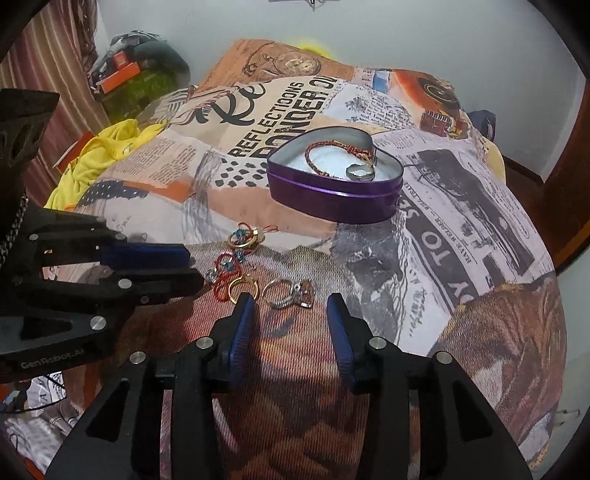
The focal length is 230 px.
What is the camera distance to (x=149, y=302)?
0.310 ft

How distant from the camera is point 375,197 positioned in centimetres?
13.8

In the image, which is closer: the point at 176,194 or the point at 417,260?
the point at 417,260

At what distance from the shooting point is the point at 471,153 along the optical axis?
0.726 ft

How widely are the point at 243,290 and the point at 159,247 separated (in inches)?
2.33

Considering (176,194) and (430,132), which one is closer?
(176,194)

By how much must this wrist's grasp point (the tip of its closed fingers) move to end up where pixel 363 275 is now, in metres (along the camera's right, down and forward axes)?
(0.045, -0.018, 0.003)

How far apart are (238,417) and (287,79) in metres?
0.45

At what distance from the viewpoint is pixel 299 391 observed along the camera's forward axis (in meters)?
0.09

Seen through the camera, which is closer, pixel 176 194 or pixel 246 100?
pixel 176 194

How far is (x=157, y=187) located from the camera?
0.17 meters

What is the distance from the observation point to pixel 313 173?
0.14 metres

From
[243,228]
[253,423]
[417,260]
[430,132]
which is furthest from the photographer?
[430,132]

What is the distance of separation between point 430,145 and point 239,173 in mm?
227

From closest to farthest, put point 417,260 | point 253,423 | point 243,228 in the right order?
point 253,423 → point 417,260 → point 243,228

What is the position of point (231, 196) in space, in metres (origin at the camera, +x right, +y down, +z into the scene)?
(-0.048, -0.041, 0.188)

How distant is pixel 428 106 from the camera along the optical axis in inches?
16.78

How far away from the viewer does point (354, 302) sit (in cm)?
12.4

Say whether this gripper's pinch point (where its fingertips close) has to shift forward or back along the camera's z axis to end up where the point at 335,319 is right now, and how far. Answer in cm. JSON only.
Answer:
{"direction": "back", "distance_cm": 3.2}

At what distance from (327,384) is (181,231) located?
0.14 m

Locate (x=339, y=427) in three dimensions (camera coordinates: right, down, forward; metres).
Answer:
(0.024, 0.086, 0.080)

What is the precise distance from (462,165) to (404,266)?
0.581 feet

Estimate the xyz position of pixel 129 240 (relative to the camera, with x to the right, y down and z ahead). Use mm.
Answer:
(-117, -3, 140)

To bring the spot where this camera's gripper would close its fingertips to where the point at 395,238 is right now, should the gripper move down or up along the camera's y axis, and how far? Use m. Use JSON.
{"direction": "up", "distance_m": 0.040}

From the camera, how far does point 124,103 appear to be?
3.388 feet

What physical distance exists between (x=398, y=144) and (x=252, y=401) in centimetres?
27.1

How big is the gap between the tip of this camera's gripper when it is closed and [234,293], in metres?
0.03
